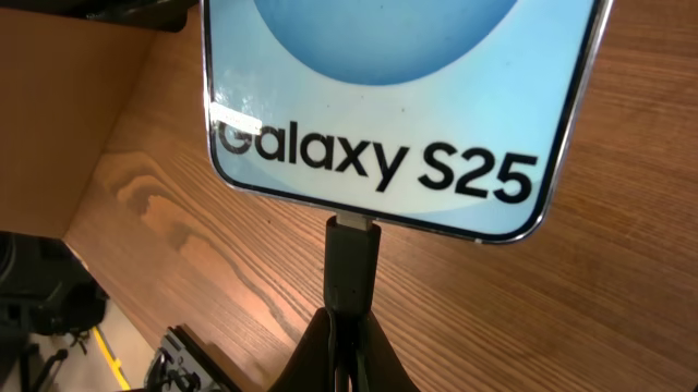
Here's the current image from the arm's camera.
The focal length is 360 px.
Operator: Estimate how far from the lens the spot at pixel [247, 295] is.
A) 0.458 m
B) 0.311 m
Robot: A
Operator: What is the depth value of the spot at pixel [76, 198]?
A) 0.707 m
B) 0.394 m
C) 1.270 m
Robot: A
Operator: Which is the far one, the spot at pixel [436, 244] or the spot at pixel [85, 53]?
A) the spot at pixel [436, 244]
B) the spot at pixel [85, 53]
Robot: B
Operator: I want the one farther from the camera, the spot at pixel [298, 274] or the spot at pixel [389, 56].
A) the spot at pixel [298, 274]
B) the spot at pixel [389, 56]
Robot: A
Operator: distance camera the spot at pixel [259, 39]
A) 0.071 m
B) 0.131 m
Robot: A
Operator: Length of the straight line joining the spot at pixel [389, 56] and the spot at pixel [76, 198]?
A) 1.616 m
B) 0.846 m
C) 3.086 m
D) 0.443 m
Robot: B
